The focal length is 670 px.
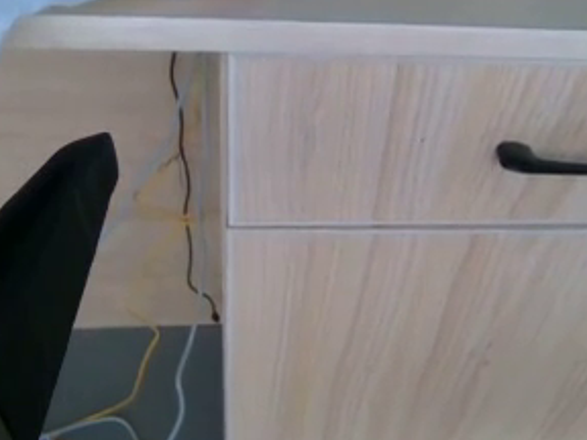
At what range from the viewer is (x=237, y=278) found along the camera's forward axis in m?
0.455

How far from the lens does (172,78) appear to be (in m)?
0.846

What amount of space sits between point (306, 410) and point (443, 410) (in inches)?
4.97

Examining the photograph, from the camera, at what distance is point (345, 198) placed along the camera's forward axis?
0.408 meters

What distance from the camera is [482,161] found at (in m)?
0.393

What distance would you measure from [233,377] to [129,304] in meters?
0.679

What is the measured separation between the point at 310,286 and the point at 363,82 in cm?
17.1

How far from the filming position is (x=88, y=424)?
1117mm

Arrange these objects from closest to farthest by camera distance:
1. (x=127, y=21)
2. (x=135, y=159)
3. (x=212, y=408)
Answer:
(x=127, y=21), (x=135, y=159), (x=212, y=408)

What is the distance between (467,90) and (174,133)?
0.620 m

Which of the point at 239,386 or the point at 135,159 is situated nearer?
the point at 239,386

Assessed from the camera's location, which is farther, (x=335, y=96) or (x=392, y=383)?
(x=392, y=383)

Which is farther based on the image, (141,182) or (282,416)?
(141,182)

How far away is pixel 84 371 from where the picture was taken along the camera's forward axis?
1.173 meters

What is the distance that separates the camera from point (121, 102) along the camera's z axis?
879 mm

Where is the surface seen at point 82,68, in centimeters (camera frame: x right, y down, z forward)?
(-26.3, -19.0, 83.9)

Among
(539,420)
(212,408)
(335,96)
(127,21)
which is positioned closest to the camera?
(127,21)

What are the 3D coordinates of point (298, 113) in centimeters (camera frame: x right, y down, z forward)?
(0.3, -5.8, 35.8)

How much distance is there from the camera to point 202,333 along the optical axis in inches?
47.99

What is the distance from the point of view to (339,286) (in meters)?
0.470

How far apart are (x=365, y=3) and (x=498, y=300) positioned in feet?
0.864

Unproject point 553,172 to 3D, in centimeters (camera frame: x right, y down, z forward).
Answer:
(15.2, -2.8, 37.9)

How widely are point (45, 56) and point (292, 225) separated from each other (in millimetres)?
547
